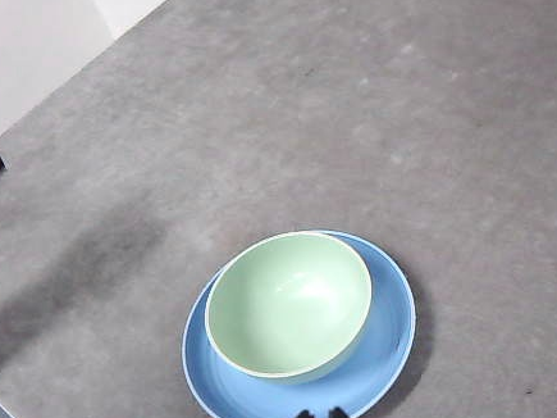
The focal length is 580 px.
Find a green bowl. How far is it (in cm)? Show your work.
Position in the image: (287, 305)
Edge pixels: (206, 307), (369, 307)
Apparent size = 369 - 206 = 163 px
Physical size: about 13.2 cm
Distance = focal length * physical size / apparent size = 580 * 13.2 / 163 = 47.0 cm
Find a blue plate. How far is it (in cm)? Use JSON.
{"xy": [255, 407], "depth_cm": 46.4}
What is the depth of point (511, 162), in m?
0.55
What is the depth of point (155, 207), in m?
0.63
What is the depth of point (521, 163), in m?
0.55
